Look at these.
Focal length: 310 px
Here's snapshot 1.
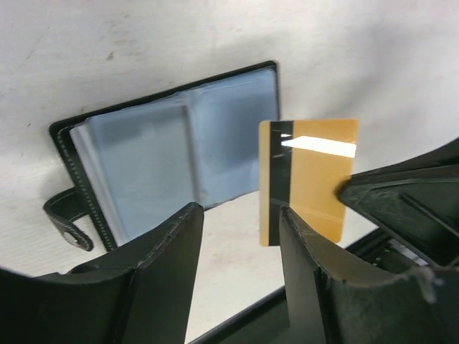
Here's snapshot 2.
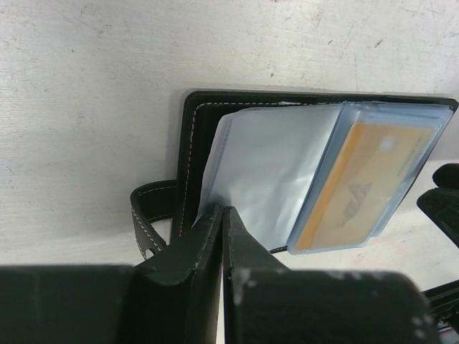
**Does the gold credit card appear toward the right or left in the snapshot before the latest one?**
right

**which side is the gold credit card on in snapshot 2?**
right

